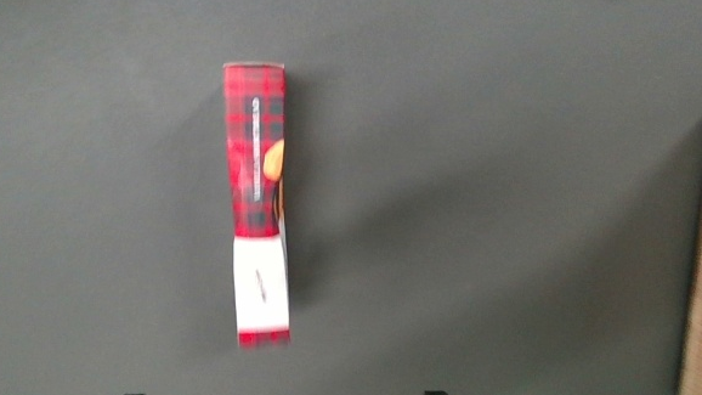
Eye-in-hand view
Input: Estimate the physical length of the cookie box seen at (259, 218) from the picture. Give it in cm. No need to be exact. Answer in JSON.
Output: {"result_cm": 20}
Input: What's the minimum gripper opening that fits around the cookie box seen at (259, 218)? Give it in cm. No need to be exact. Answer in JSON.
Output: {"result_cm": 4}
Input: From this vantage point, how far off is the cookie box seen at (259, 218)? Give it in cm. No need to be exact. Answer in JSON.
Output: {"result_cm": 34}
